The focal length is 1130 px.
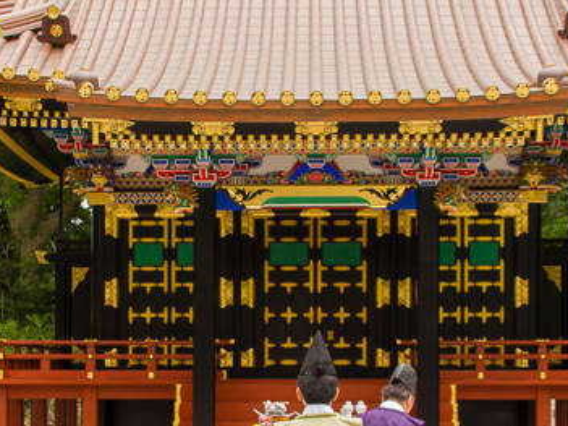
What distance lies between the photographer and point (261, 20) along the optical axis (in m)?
13.0

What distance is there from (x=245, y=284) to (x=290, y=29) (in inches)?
114

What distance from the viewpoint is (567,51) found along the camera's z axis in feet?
39.3

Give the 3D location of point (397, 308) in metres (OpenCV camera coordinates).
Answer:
(1.28, 1.08, 12.73)

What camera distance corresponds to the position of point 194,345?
11232mm

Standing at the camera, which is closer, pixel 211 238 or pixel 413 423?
pixel 413 423

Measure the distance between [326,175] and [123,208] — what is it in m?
2.37

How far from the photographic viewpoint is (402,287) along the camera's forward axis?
1277 centimetres

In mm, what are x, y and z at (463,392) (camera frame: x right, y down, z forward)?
(1845, 1848, 11567)

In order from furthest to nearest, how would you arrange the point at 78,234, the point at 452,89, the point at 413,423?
the point at 78,234
the point at 452,89
the point at 413,423

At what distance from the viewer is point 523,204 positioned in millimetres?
12759

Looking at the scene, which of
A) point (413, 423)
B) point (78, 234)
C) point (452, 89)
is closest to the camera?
point (413, 423)

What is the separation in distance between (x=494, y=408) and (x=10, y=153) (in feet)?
20.5

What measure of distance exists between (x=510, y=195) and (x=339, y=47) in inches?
101

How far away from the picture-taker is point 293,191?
475 inches

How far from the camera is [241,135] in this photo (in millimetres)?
11215

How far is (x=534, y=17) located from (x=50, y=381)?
6665 mm

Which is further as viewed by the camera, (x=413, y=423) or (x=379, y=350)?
(x=379, y=350)

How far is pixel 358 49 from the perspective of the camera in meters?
12.2

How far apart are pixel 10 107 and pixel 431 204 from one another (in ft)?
14.1

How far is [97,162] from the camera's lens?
12273 millimetres

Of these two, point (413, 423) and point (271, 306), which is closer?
point (413, 423)

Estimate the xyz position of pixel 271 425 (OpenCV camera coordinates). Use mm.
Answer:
(-116, 1896, 9992)
